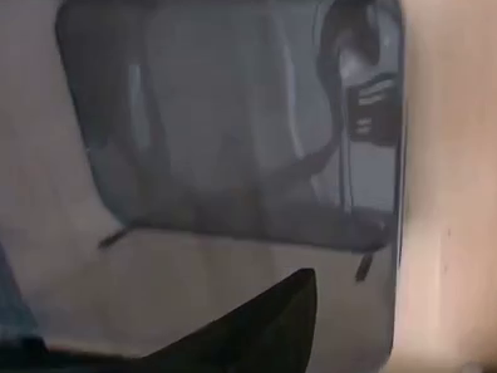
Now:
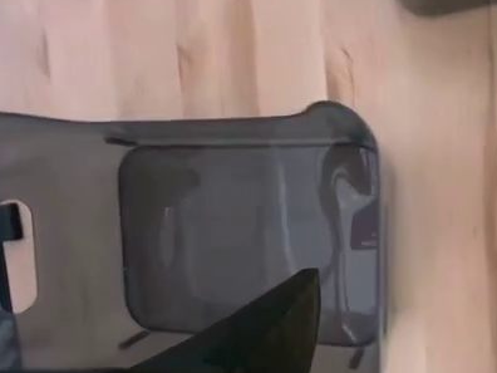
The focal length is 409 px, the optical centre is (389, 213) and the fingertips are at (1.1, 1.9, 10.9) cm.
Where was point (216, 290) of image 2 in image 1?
[202, 181]
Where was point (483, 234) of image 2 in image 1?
out of view
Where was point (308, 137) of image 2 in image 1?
out of view
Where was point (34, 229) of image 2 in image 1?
out of view
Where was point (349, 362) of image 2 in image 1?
[356, 272]
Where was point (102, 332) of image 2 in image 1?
[79, 228]
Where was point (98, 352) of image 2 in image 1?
[79, 253]
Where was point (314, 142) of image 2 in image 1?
out of view
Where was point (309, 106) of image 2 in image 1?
out of view
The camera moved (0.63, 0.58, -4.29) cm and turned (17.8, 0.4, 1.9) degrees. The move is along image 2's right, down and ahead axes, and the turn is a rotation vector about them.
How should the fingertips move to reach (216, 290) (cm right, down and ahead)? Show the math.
Match in image 1: (202, 181)
Lens distortion: small
Corrected for the turn = (202, 181) rotated by (-17.8, -0.4, -1.9) degrees = (195, 317)
Parallax in y = 317 − 290 = 27 px
Pixels from centre = 317 − 213 = 104 px
Depth = (focal length × move down − pixels from centre × move ahead) / parallax = (409 × 0.58 − 104 × (-4.29)) / 27 = (237.22 − (-446.16)) / 27 = 683.38 / 27 = 25.3 cm
Right of the camera = (x − centre x) × depth / focal length = (216 − 389) × 25.3 / 409 = -10.7 cm
Down from the camera = (y − centre y) × depth / focal length = (290 − 213) × 25.3 / 409 = 4.8 cm
Offset = (right, down, depth) − fingertips = (-10.7, 4.8, 25.3) − (1.1, 1.9, 10.9) = (-11.8, 2.9, 14.4) cm
Would closing now pinch that exact spot? no
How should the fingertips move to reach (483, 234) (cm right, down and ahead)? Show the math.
Match in image 1: out of view, so can't triangulate
Depth by eye ≈ 22.6 cm
Right of the camera = (x − centre x) × depth / focal length = (483 − 389) × 22.6 / 409 = 5.2 cm
Down from the camera = (y − centre y) × depth / focal length = (234 − 213) × 22.6 / 409 = 1.2 cm
Offset = (right, down, depth) − fingertips = (5.2, 1.2, 22.6) − (1.1, 1.9, 10.9) = (4.1, -0.7, 11.7) cm
Would closing now pinch that exact spot? no
